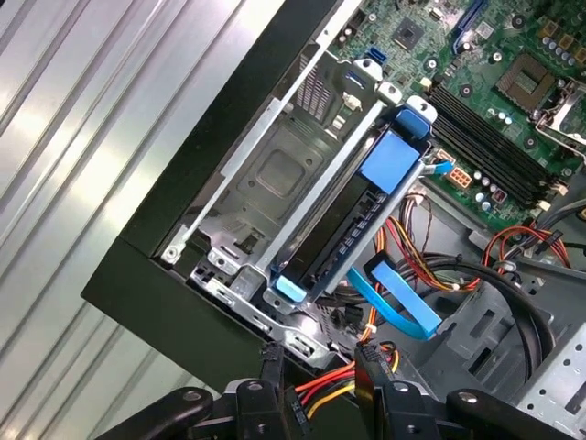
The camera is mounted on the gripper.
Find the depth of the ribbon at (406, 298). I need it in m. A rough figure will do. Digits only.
0.16

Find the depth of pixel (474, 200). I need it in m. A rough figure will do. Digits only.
0.33

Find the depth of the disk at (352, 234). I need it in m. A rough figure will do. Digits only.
0.20

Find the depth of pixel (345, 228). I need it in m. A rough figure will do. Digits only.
0.19

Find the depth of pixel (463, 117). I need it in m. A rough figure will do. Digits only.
0.32

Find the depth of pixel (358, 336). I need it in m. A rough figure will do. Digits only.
0.30

